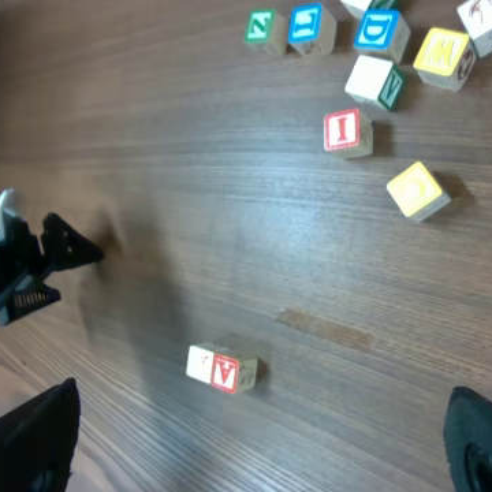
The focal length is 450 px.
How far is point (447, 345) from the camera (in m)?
0.320
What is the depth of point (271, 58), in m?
0.438
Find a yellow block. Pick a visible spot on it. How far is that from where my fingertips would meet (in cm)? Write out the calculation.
Where the fingertips would meet: at (261, 407), depth ~ 9.5 cm
Yellow block: at (444, 47), depth ~ 31.2 cm
Forward = object depth - fingertip depth = 31.2 - 9.5 = 21.7 cm
Right of the fingertips ~ 12.9 cm
Down from the fingertips ~ -17.5 cm
Distance = sqrt(forward**2 + right**2 + down**2) = sqrt(21.7**2 + 12.9**2 + (-17.5)**2) = 30.7 cm
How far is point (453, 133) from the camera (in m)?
0.332
